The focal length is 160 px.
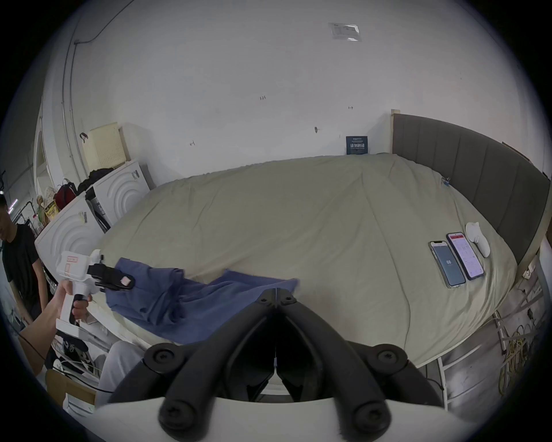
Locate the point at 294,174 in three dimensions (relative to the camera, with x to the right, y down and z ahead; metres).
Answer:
(0.091, -0.236, 0.801)

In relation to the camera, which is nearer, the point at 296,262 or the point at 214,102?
the point at 296,262

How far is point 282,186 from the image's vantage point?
700 mm

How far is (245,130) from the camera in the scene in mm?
1076

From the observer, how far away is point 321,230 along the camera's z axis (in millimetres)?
429

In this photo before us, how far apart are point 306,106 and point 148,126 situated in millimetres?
1398

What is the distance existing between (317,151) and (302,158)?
0.637ft

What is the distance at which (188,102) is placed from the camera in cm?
93.5

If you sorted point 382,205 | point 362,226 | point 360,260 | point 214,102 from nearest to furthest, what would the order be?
point 360,260 → point 362,226 → point 382,205 → point 214,102

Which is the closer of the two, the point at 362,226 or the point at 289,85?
the point at 362,226

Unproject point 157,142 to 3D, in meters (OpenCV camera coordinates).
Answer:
(-1.087, -0.722, 1.129)

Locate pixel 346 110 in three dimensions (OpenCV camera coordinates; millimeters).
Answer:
(502, -787, 923)

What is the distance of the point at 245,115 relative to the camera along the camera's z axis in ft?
3.316

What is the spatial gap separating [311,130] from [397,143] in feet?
2.073

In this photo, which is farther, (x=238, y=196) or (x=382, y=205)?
(x=238, y=196)

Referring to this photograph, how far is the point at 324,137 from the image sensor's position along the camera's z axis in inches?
41.89

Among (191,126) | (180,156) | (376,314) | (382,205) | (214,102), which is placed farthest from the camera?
(180,156)

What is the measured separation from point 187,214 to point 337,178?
675mm

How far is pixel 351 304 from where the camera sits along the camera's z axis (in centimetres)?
25.6

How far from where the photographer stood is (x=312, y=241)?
0.404 meters

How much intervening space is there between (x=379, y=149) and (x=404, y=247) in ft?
3.543

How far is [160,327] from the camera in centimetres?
21.5

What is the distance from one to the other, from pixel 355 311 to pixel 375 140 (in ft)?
4.140
